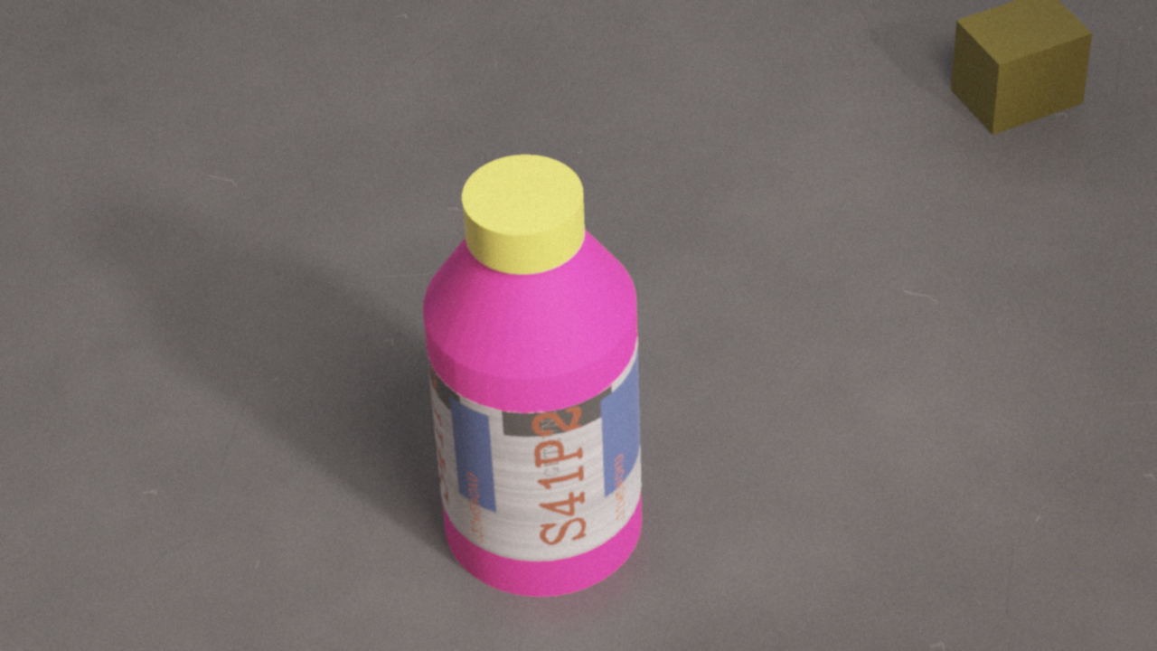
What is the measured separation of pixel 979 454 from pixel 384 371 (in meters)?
0.177

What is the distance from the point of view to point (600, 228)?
32.47 inches

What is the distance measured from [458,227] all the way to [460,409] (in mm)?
159

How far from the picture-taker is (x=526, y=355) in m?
0.658

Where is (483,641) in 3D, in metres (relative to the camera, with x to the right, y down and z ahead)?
(-0.026, 0.085, 0.708)

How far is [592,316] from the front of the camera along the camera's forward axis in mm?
662

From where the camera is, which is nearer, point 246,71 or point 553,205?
point 553,205

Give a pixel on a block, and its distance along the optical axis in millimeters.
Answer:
[1020,62], 834 millimeters

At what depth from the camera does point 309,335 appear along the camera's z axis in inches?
31.28

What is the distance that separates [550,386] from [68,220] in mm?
238

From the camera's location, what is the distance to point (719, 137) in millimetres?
854

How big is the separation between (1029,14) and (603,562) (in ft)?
0.825

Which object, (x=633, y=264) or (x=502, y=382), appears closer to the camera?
(x=502, y=382)

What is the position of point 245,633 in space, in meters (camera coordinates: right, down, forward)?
(-0.090, 0.083, 0.713)

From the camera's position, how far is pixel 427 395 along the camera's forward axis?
0.775 m

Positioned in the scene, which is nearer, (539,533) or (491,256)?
(491,256)

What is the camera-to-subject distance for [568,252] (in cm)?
65.3

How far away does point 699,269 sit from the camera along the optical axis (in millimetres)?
810
